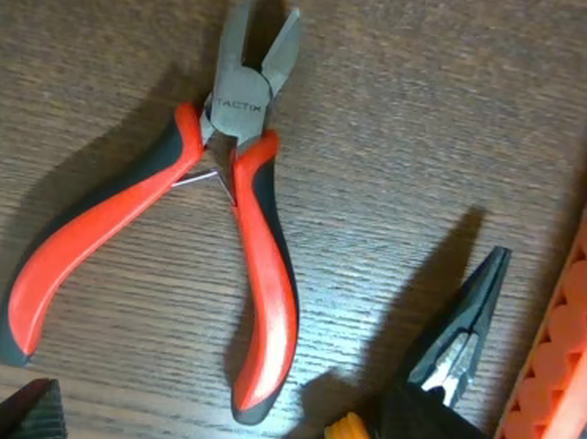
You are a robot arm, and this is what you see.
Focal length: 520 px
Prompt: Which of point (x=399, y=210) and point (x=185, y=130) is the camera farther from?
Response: Point (x=399, y=210)

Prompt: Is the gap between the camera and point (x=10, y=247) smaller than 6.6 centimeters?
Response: No

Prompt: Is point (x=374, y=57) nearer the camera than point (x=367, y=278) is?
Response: Yes

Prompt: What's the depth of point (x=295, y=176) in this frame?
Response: Approximately 13.3 centimeters

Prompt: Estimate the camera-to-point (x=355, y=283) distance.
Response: Approximately 14.7 centimeters

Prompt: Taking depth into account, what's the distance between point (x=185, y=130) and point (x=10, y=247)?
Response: Approximately 5.8 centimeters

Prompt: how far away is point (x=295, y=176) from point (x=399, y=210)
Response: Approximately 3.0 centimeters

